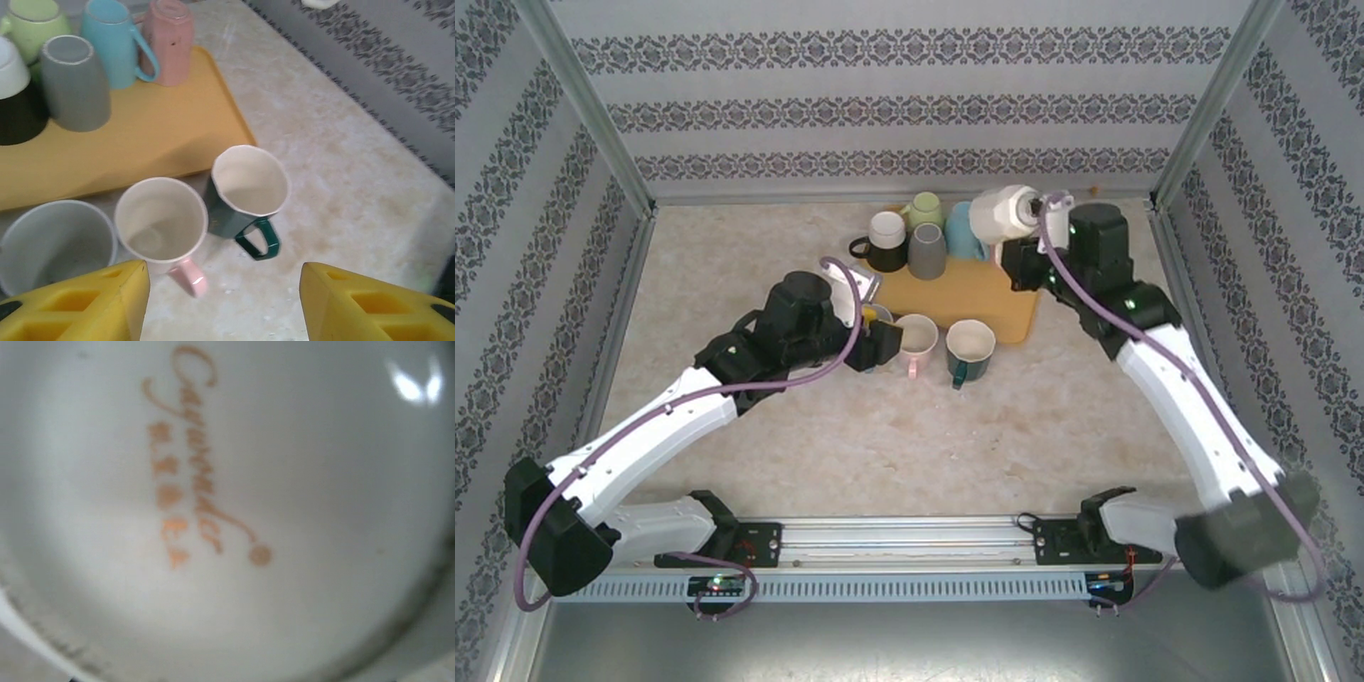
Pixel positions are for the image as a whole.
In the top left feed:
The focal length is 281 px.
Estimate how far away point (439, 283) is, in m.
0.419
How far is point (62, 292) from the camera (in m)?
0.070
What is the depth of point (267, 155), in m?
0.308
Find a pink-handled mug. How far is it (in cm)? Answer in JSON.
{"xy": [162, 219], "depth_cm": 31.3}
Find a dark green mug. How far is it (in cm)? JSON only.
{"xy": [249, 190], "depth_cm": 34.3}
